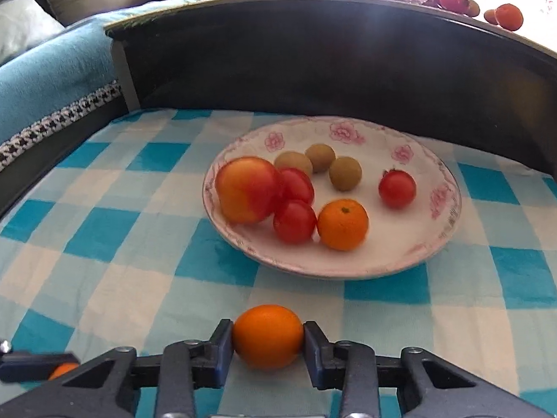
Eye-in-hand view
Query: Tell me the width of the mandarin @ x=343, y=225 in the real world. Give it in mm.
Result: Close to 32 mm.
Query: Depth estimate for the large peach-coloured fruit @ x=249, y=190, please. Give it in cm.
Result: That's 17.8 cm.
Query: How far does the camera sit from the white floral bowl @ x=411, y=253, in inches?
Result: It's about 6.5 in away.
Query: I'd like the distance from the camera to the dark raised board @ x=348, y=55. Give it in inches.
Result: About 10.0 in.
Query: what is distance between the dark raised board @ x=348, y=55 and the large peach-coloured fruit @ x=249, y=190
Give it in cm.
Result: Looks like 19.7 cm.
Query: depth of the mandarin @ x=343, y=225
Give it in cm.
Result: Estimated at 18.1 cm.
